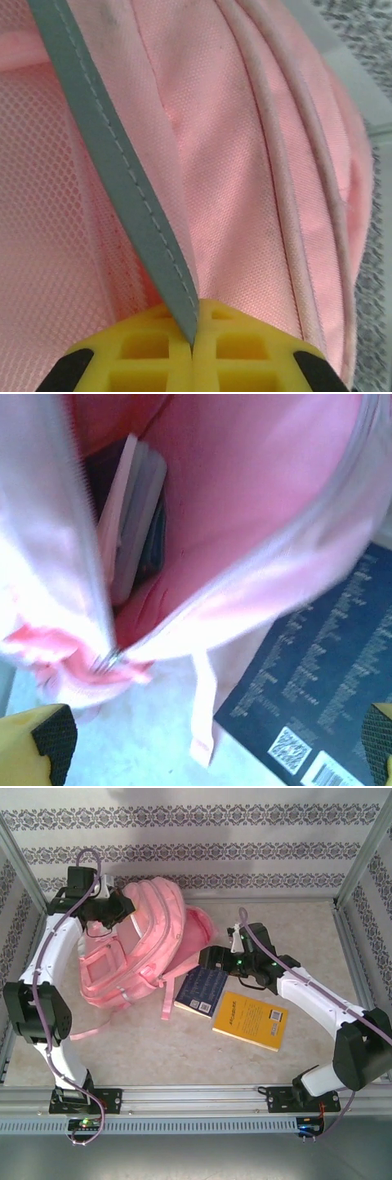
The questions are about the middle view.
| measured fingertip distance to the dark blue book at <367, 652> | 16.6 centimetres |
